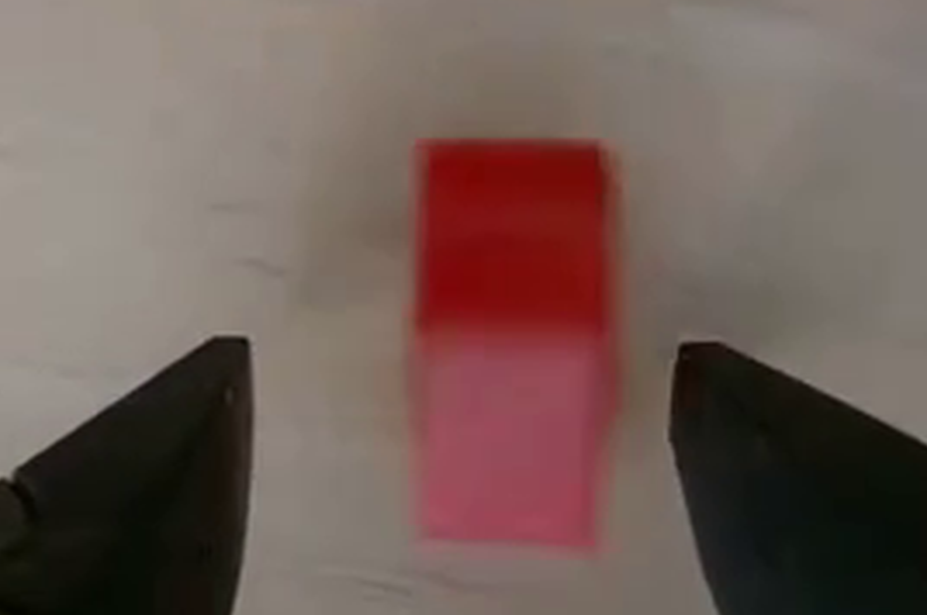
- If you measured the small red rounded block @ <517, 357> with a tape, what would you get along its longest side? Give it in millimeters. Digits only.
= 34
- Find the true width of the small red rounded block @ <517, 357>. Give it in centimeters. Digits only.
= 1.6
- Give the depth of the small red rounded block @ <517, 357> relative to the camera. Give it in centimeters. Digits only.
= 9.0
